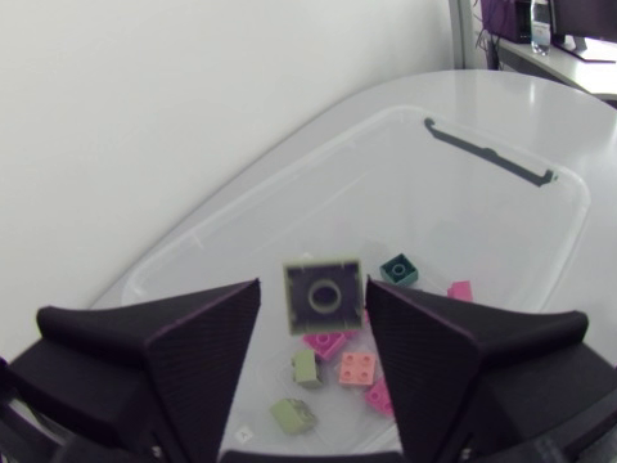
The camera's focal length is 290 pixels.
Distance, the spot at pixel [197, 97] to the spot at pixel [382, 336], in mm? 504 millimetres.
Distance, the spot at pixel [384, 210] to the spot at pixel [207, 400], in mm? 242 millimetres.
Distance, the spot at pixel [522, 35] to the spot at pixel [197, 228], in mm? 1349 millimetres.
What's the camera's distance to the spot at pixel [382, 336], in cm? 9.0 centimetres.
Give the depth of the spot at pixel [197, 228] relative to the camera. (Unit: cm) 19.6 centimetres.
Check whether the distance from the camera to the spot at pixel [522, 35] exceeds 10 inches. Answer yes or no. Yes.
